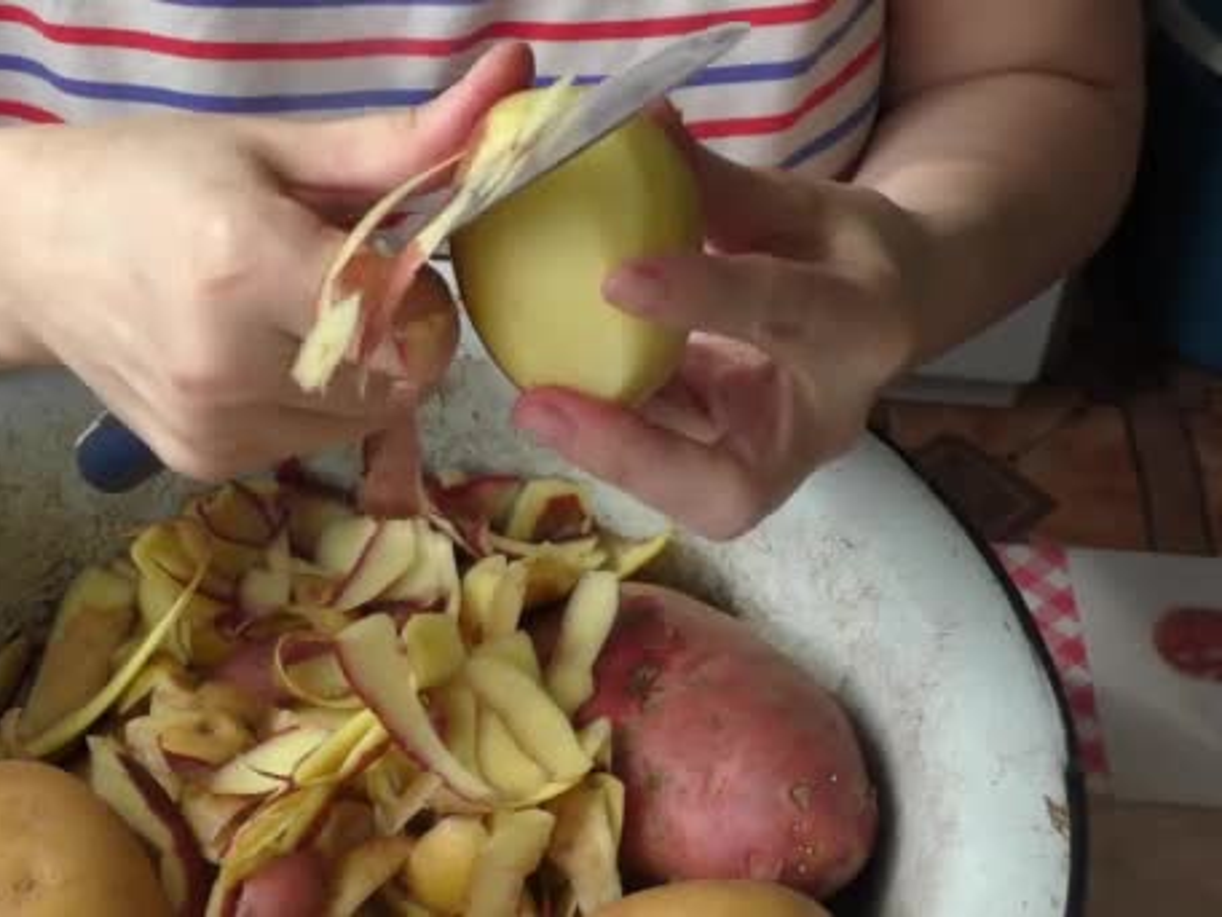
**Question:** Can you tell how far point [987, 660] is from the camera? Don't use digits.
**Answer:** Seventy-two centimetres

**Question:** Any idea how far the red-skinned potato seen at [727, 752] is from point [550, 752]? Don't use digits.
**Answer:** Five centimetres

**Question:** What distance is there between point [987, 660] and point [229, 175]? Don't use digits.
**Answer:** Twenty-five centimetres

**Question:** From the camera, how far is the red-skinned potato seen at [727, 752]? Don't use digits.
**Answer:** Seventy-three centimetres

**Question:** Camera distance of point [590, 588]? Don't use digits.
**Answer:** Seventy-eight centimetres

